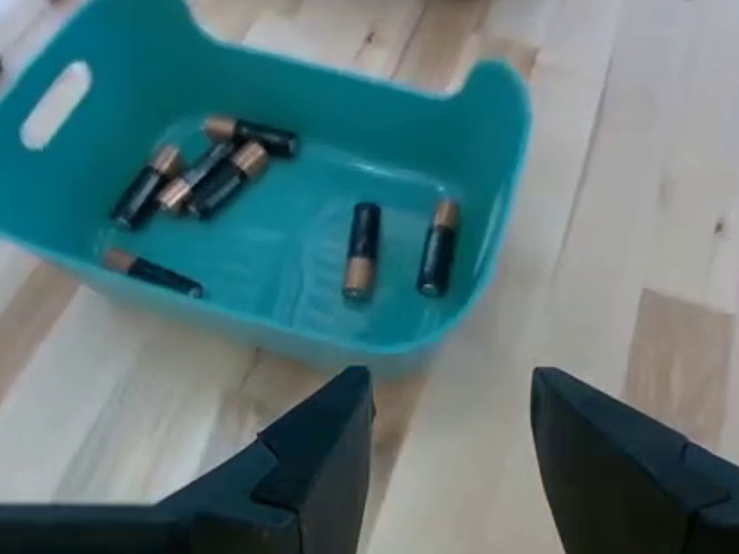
Input: What's the spatial distance between the point at [630, 51] and the teal tray at pixel [36, 193]?
A: 9.5 centimetres
B: 33.7 centimetres
C: 17.9 centimetres
Output: B
Input: I'd like the distance from the camera to the point at [169, 349].
A: 27.4 centimetres
B: 13.4 centimetres
Output: A
Input: Tell me which of the teal tray at pixel [36, 193] and the point at [630, 51] is more distant from the lens.
A: the teal tray at pixel [36, 193]
B: the point at [630, 51]
Output: B
Input: How far is the point at [407, 258] from me, looking through this camera?
A: 99.1 centimetres
B: 183.8 centimetres
C: 28.8 centimetres
D: 53.4 centimetres
Output: C
Input: what is distance of the point at [276, 360] to the camera
A: 55.3 centimetres
B: 13.2 centimetres
C: 27.0 centimetres
Output: C
Input: Give me the depth of the point at [608, 218].
A: 30.1 centimetres
B: 50.8 centimetres
Output: A
